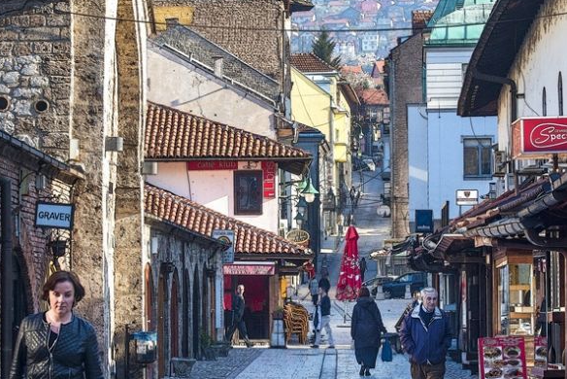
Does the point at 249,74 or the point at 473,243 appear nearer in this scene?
the point at 473,243

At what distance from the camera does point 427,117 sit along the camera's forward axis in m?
59.7

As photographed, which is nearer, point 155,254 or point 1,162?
point 1,162

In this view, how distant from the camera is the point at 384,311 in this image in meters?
65.3

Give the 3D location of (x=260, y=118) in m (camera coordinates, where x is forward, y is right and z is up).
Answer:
(52.00, -0.77, 2.38)

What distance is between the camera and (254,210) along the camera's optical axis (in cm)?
4777

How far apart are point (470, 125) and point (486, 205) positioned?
101ft

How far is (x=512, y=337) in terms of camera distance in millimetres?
23198

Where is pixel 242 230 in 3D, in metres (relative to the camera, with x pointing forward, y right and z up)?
(44.88, -1.19, -1.19)

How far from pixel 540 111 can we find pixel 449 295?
705 inches

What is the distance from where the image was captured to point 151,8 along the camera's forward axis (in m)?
28.1

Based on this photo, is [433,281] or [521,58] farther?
[433,281]

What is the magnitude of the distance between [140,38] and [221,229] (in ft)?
54.9

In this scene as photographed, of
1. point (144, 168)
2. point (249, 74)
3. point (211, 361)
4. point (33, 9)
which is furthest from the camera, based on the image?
point (249, 74)

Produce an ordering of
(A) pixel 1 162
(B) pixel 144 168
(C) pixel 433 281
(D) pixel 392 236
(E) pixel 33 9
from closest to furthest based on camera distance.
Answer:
(A) pixel 1 162
(E) pixel 33 9
(B) pixel 144 168
(C) pixel 433 281
(D) pixel 392 236

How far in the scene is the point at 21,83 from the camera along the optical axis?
71.9ft

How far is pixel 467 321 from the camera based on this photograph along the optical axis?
3650 cm

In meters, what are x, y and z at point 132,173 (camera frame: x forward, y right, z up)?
(25.68, -2.50, 0.27)

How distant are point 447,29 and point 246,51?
7838mm

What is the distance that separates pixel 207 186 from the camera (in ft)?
156

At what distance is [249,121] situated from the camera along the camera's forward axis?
52013 millimetres

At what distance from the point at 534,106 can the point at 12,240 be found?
537 inches

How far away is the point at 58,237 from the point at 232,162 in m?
26.0
